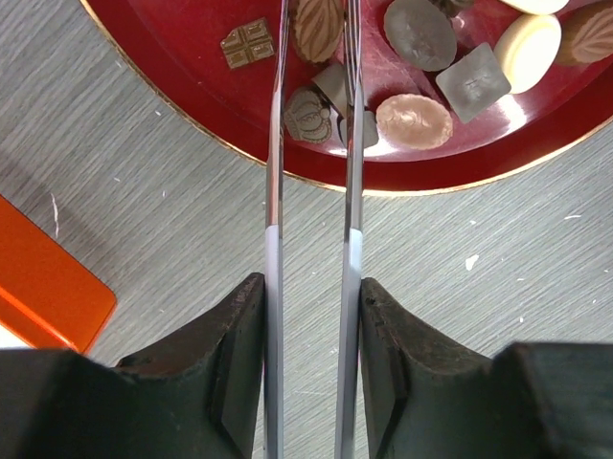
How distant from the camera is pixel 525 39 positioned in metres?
0.18

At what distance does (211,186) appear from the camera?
0.740ft

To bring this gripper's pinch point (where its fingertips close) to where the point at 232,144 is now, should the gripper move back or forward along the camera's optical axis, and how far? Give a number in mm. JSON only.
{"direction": "forward", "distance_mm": 40}

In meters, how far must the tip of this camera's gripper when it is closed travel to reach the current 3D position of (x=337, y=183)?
0.07

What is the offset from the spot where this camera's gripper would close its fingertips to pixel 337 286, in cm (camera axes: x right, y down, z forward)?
(1.8, 1.6, 10.7)

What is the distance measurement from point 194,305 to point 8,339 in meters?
0.11

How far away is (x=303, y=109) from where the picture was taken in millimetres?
192

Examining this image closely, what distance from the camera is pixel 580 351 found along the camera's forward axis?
3.4cm

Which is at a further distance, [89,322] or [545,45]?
[89,322]

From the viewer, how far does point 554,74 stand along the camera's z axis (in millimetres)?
203

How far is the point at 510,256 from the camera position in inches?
9.95

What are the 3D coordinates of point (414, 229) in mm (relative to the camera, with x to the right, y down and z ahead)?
(63, 0, 242)

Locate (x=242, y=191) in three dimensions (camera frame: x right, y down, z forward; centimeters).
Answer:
(-3.5, -2.1, 22.7)

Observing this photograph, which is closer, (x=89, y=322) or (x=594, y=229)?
(x=89, y=322)

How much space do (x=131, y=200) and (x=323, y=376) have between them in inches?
6.71

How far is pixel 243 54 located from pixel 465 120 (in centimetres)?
10.8

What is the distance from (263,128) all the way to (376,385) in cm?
15.2

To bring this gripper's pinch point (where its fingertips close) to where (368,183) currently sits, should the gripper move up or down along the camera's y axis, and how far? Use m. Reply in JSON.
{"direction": "up", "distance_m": 0.042}

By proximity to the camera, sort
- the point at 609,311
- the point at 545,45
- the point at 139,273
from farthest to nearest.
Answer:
the point at 609,311 > the point at 139,273 > the point at 545,45

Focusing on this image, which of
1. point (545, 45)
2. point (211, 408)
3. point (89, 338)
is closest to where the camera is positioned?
point (211, 408)

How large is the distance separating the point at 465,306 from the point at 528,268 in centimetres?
4.5

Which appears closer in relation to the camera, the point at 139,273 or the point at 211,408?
the point at 211,408

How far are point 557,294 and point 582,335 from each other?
0.05 m

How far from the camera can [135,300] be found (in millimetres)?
254

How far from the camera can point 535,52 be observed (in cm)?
18.7

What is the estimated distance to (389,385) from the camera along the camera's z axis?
0.234 ft

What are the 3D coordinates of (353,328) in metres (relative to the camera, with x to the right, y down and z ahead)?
(0.014, 0.029, 0.122)
